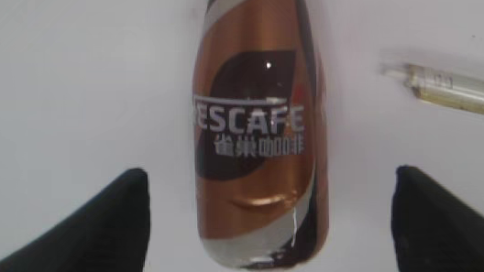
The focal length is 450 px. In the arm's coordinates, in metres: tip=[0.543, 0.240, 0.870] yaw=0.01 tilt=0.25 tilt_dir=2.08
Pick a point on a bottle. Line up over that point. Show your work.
Bottle: at (258, 84)
Spot straight below the gripper: (286, 143)
Offset right in the picture ≈ -0.011 m
Offset up in the picture ≈ 0.022 m
Picture right, in the arm's axes = (cos(yaw), sin(yaw)) = (cos(0.01), sin(0.01)) = (1.000, 0.010)
Picture up, in the arm's axes = (-sin(yaw), cos(yaw)) = (-0.010, 1.000)
Move = offset right * picture right + offset up * picture up = -0.011 * (1.000, 0.010) + 0.022 * (-0.010, 1.000) = (-0.011, 0.022) m
Goal = tip + move = (0.543, 0.240) + (-0.011, 0.022) = (0.532, 0.262) m
Length of the move = sqrt((-0.011)^2 + 0.022^2) = 0.025 m
Lined up to begin with (within 0.02 m)? 0.025 >= 0.02, so no
